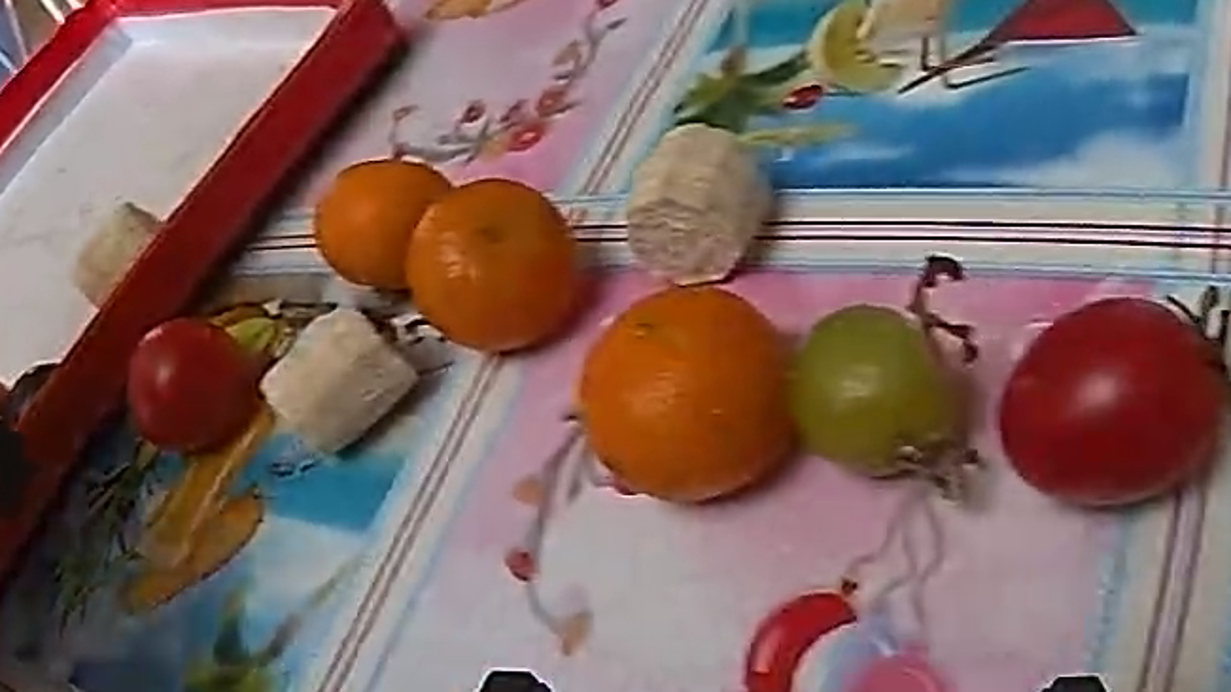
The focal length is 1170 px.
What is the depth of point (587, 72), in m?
0.301
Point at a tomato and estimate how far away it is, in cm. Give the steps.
Pixel: (1116, 401)
Edge pixels: (1066, 504), (1166, 304)
Size in pixels = sqrt((1166 - 1066)^2 + (504 - 304)^2) = 224 px
Actual size: about 3.2 cm
Depth = focal length * actual size / size in pixels = 1170 * 3.2 / 224 = 16.7 cm
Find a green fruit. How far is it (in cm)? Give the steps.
Pixel: (876, 388)
Edge pixels: (789, 391), (970, 391)
Size in pixels = 970 - 789 = 181 px
Actual size: about 2.8 cm
Depth = focal length * actual size / size in pixels = 1170 * 2.8 / 181 = 18.1 cm
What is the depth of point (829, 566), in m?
0.184
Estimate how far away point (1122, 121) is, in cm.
22.1
